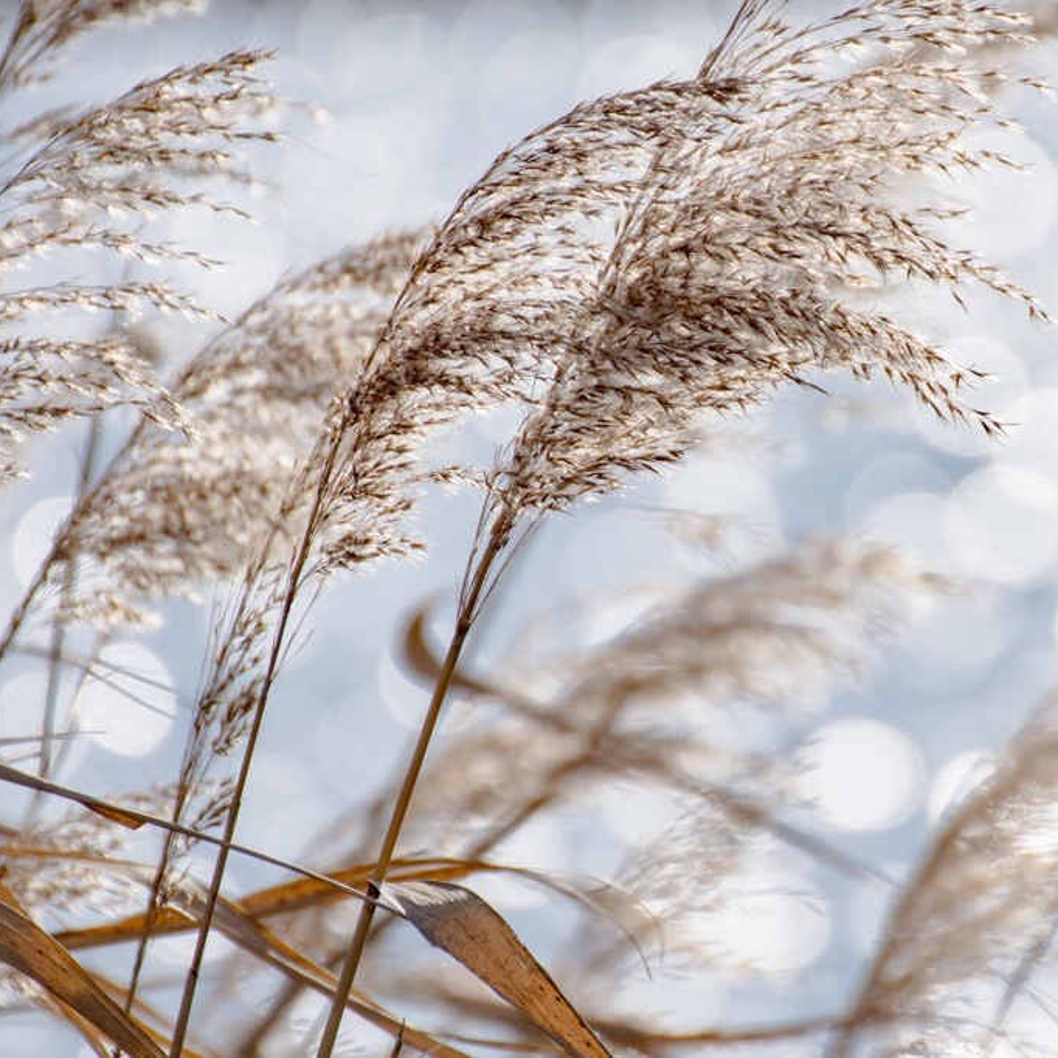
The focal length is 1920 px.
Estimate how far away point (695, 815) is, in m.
1.053
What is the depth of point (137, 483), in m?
1.001
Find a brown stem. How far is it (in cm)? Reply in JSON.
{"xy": [408, 784], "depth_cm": 89.7}
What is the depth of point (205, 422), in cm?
100.9
